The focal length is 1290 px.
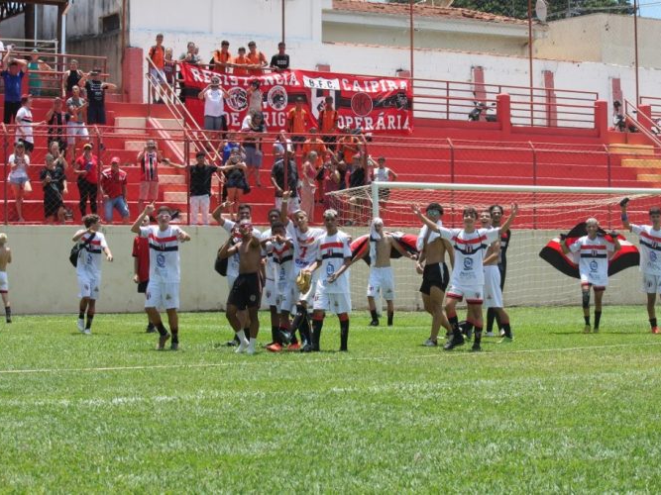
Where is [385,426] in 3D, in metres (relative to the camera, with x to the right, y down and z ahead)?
(0.41, 1.34, 9.64)

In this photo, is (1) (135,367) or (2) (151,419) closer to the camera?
(2) (151,419)

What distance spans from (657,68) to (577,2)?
17466 mm

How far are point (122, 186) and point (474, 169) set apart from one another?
10.6m

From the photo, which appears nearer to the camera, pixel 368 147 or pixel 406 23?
pixel 368 147

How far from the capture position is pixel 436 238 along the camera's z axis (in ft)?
56.6

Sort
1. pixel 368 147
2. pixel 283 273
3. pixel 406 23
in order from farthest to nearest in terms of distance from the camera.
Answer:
pixel 406 23, pixel 368 147, pixel 283 273

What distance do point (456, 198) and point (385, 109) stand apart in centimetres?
550

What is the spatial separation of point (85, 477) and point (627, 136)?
35.7m

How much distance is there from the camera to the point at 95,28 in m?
39.9

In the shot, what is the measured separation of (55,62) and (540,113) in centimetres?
1752

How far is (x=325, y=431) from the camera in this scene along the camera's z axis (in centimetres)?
942

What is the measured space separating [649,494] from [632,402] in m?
3.55

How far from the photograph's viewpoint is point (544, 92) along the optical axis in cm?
4572

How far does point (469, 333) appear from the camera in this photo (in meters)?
18.7

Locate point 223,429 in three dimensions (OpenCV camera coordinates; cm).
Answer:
(-79, 134, 950)

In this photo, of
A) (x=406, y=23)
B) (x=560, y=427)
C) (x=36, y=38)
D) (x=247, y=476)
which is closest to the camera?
(x=247, y=476)

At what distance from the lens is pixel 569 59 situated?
51318 mm

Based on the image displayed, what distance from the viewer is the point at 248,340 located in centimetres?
1668

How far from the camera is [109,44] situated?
38475 mm

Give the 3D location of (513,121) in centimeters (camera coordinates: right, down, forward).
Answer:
(613, -422, 4312)

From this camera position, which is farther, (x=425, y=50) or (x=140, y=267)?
(x=425, y=50)

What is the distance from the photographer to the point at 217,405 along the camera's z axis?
10.7 meters
